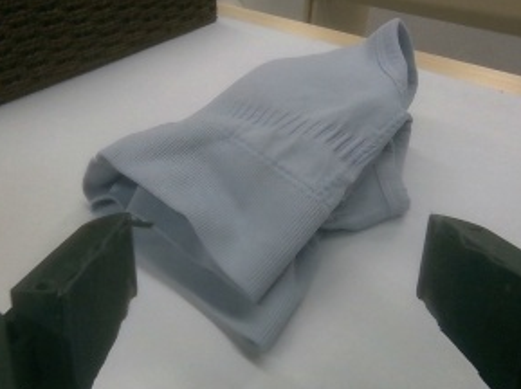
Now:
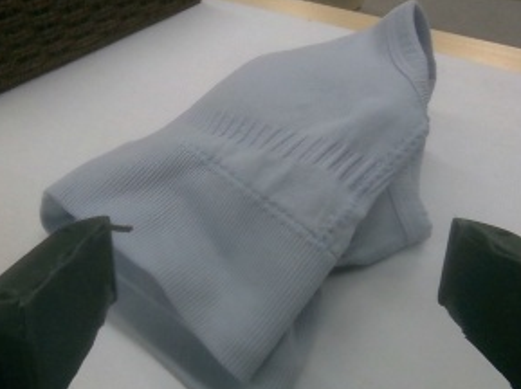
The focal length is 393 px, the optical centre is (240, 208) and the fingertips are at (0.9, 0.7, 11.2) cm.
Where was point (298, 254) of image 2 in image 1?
[300, 204]
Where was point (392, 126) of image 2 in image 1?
[377, 113]
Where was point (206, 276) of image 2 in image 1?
[226, 221]
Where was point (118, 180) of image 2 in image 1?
[156, 147]
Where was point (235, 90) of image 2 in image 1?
[251, 85]
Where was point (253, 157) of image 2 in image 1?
[265, 133]
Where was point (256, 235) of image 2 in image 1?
[266, 190]
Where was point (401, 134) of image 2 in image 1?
[384, 119]
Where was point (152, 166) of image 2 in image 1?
[184, 138]
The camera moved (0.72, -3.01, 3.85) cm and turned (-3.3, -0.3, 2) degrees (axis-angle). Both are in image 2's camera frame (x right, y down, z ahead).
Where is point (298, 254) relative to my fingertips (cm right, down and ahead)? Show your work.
In image 1: (300, 204)
Lens distortion: small
Corrected for the turn = (300, 204) rotated by (3.3, 0.3, -2) degrees = (302, 179)
Parallax in y = 179 − 254 = -75 px
Pixels from centre = 179 − 208 = -29 px
Depth = (focal length × move down − pixels from centre × move ahead) / parallax = (393 × (-3.01) − (-29) × 3.85) / (-75) = (-1182.93 − (-111.65)) / (-75) = -1071.28 / (-75) = 14.3 cm
Right of the camera = (x − centre x) × depth / focal length = (298 − 240) × 14.3 / 393 = 2.1 cm
Down from the camera = (y − centre y) × depth / focal length = (254 − 208) × 14.3 / 393 = 1.7 cm
From the fingertips = (right, down, depth) − fingertips = (2.1, 1.7, 14.3) − (0.9, 0.7, 11.2) = (1.2, 1.0, 3.1) cm
Between the fingers? no
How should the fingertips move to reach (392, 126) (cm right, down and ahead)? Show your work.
In image 1: (377, 113)
Lens distortion: small
Corrected for the turn = (377, 113) rotated by (3.3, 0.3, -2) degrees = (378, 84)
Parallax in y = 84 − 126 = -42 px
Pixels from centre = 84 − 208 = -124 px
Depth = (focal length × move down − pixels from centre × move ahead) / parallax = (393 × (-3.01) − (-124) × 3.85) / (-42) = (-1182.93 − (-477.4)) / (-42) = -705.53 / (-42) = 16.8 cm
Right of the camera = (x − centre x) × depth / focal length = (392 − 240) × 16.8 / 393 = 6.5 cm
Down from the camera = (y − centre y) × depth / focal length = (126 − 208) × 16.8 / 393 = -3.5 cm
From the fingertips = (right, down, depth) − fingertips = (6.5, -3.5, 16.8) − (0.9, 0.7, 11.2) = (5.6, -4.2, 5.6) cm
Between the fingers? no
